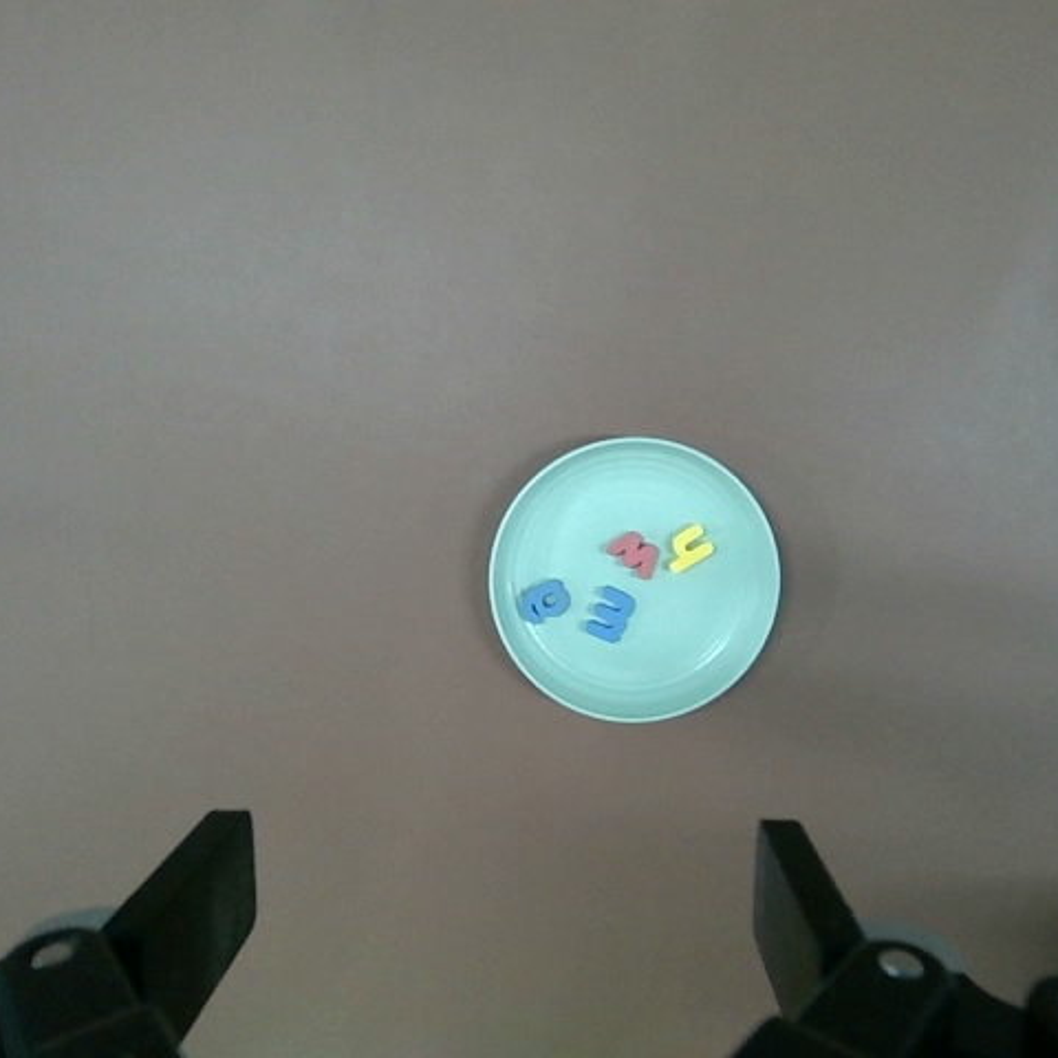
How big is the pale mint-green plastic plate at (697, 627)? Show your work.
Physical span: about 19.9 cm
Edges: (490, 579), (779, 579)
Span in pixels = 779 - 490 = 289 px
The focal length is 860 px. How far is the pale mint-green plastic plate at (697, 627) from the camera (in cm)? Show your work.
Depth = focal length * physical span / span in pixels = 860 * 19.9 / 289 = 59.2 cm
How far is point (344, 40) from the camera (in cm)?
56.6
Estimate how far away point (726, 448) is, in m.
0.598
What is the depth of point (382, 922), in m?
0.658
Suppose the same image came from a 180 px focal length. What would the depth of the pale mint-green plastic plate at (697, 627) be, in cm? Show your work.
Depth = focal length * physical span / span in pixels = 180 * 19.9 / 289 = 12.4 cm
